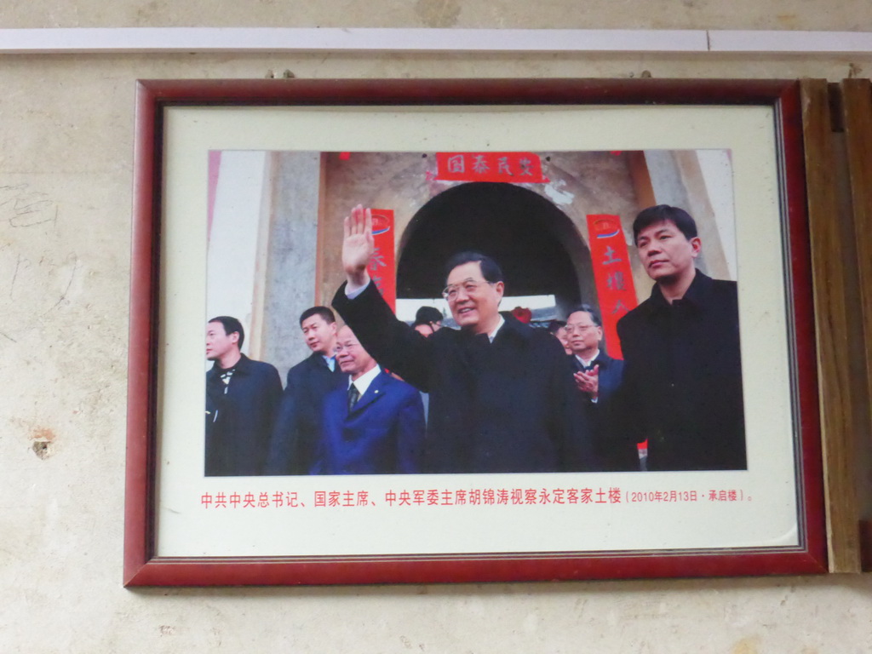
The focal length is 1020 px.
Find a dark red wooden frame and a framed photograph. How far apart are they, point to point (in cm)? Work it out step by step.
Dark red wooden frame: at (459, 566), depth ≈ 100.1 cm
Framed photograph: at (474, 425), depth ≈ 102.4 cm
Gap in the image plane ≈ 13.8 cm
Depth gap = 102.4 - 100.1 = 2.3 cm
Total distance = sqrt(gap in the image plane^2 + depth gap^2) = sqrt(13.8^2 + 2.3^2) = 14.0 cm
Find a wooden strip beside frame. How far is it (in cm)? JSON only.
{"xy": [830, 327], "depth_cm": 103.0}
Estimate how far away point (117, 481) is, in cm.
101.9
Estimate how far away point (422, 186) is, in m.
1.049
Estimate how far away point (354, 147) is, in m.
1.050
